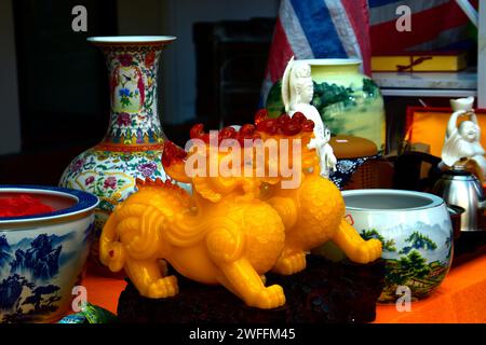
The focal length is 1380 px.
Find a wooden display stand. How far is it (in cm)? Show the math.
Pixel: (299, 290)
Edges: (118, 312), (381, 288)
Apparent size = √((381 - 118)² + (312 - 288)²) = 264 px
Actual size ≈ 33.2 cm
Distance = focal length · actual size / apparent size = 1380 · 33.2 / 264 = 173.5 cm
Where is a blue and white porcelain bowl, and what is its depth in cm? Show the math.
Pixel: (405, 237)
Edges: (373, 190), (437, 286)
Apparent size = √((437 - 373)² + (286 - 190)²) = 115 px
Actual size ≈ 15.6 cm
Distance = focal length · actual size / apparent size = 1380 · 15.6 / 115 = 187.2 cm
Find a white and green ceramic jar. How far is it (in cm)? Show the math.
Pixel: (343, 99)
Edges: (279, 82), (385, 122)
Apparent size = √((385 - 279)² + (122 - 82)²) = 113 px
Actual size ≈ 19.4 cm
Distance = focal length · actual size / apparent size = 1380 · 19.4 / 113 = 236.9 cm
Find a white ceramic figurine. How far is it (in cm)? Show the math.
Pixel: (302, 105)
Edges: (288, 61), (328, 176)
Apparent size = √((328 - 288)² + (176 - 61)²) = 122 px
Actual size ≈ 17.4 cm
Distance = focal length · actual size / apparent size = 1380 · 17.4 / 122 = 196.8 cm
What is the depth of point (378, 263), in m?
1.82
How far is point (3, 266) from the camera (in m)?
1.75
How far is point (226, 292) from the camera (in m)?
1.71
